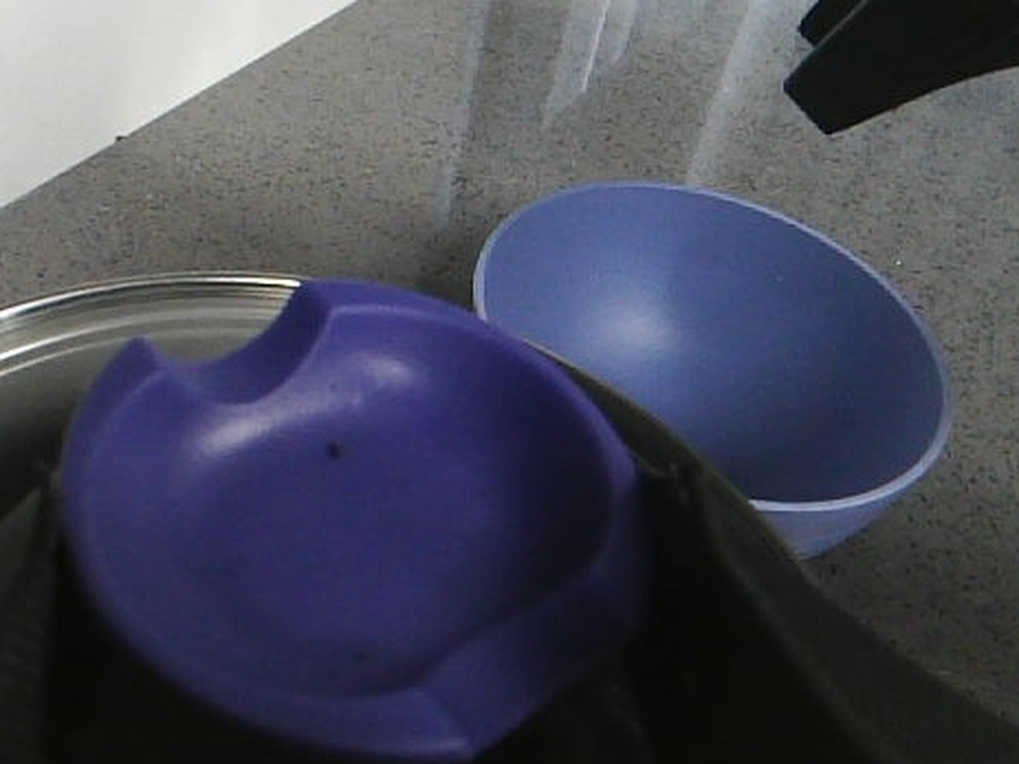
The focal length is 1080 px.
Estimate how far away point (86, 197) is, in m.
0.46
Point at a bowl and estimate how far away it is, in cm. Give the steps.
Location: (357, 525)
Edge pixels: (102, 376), (603, 656)
Span in the image = √((603 − 102)² + (656 − 376)²) = 574 px
Physical span ≈ 5.9 cm
Depth = focal length × physical span ÷ span in the image = 1080 × 5.9 ÷ 574 = 11.1 cm
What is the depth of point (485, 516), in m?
0.12
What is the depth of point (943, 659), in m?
0.33
